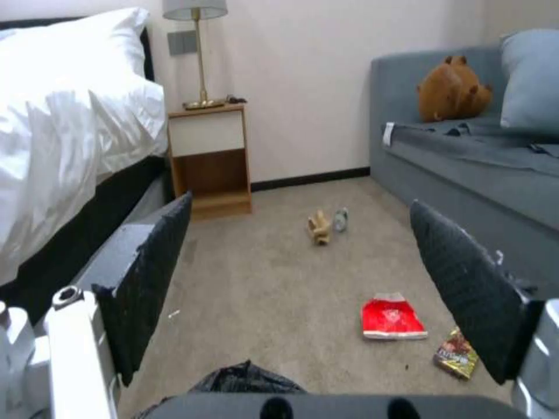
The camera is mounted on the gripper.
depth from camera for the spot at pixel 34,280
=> About 56.7 cm from the camera.
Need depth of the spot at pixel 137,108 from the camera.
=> Approximately 108.1 cm.
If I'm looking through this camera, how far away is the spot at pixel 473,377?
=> 65.1 cm or so.
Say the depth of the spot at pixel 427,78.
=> 146.0 cm or so.
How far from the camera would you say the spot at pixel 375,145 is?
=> Roughly 182.6 cm.
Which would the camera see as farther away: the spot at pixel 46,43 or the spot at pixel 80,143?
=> The more distant is the spot at pixel 46,43.
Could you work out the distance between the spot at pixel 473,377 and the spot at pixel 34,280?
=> Straight line: 96.5 cm.
